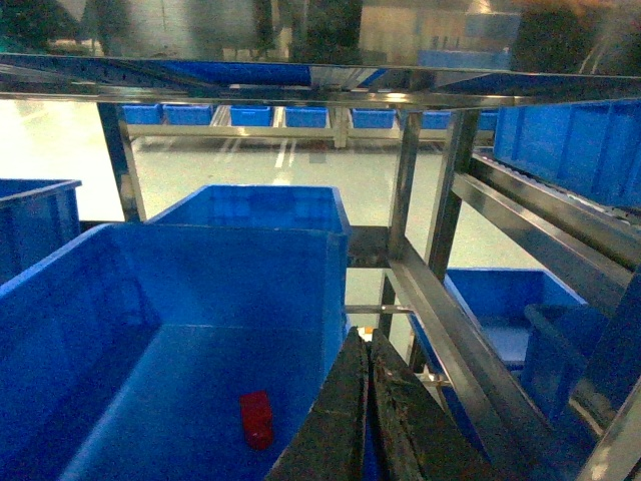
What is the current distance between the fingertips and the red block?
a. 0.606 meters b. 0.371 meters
b.

